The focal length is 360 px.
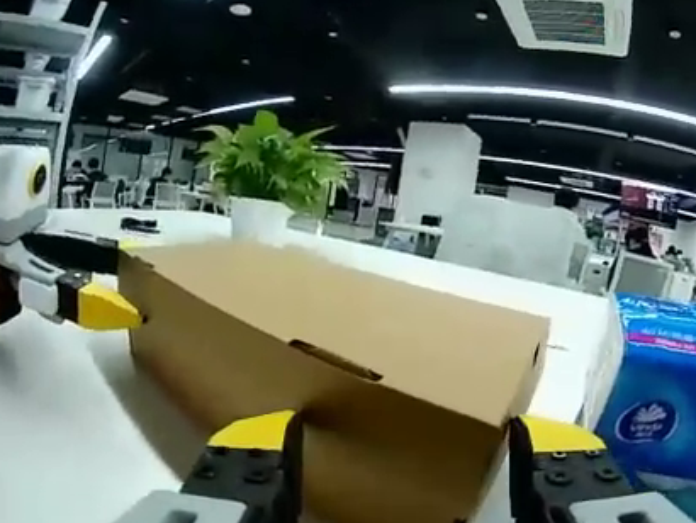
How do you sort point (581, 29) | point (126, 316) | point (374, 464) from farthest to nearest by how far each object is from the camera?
1. point (581, 29)
2. point (126, 316)
3. point (374, 464)

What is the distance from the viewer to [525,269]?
1.041 meters

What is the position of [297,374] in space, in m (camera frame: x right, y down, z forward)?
(-0.018, 0.040, 0.123)

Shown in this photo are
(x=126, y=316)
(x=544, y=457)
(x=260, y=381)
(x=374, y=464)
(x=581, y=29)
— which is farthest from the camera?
(x=581, y=29)

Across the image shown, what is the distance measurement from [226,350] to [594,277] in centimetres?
307.7

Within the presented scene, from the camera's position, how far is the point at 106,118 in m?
4.585

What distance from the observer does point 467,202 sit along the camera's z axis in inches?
47.37

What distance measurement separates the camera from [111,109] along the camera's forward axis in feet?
14.763

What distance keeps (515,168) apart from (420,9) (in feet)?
9.946

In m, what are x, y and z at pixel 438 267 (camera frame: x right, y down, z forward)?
(0.267, 0.018, 1.030)

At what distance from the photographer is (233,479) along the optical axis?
7.2 cm

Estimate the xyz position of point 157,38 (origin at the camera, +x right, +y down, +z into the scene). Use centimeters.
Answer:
(-230.0, -251.6, 309.5)

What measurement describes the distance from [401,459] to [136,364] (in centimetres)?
24.8

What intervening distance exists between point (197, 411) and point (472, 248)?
1105 millimetres

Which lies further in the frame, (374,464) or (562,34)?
(562,34)

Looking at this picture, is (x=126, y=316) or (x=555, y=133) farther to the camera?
(x=555, y=133)

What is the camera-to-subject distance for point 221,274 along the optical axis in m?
0.206

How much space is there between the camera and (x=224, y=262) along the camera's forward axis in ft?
0.778

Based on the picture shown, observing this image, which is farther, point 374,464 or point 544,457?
point 374,464

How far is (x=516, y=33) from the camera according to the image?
7.013 feet

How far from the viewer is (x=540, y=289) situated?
870mm

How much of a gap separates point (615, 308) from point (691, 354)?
0.060 meters

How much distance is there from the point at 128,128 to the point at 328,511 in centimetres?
638.9
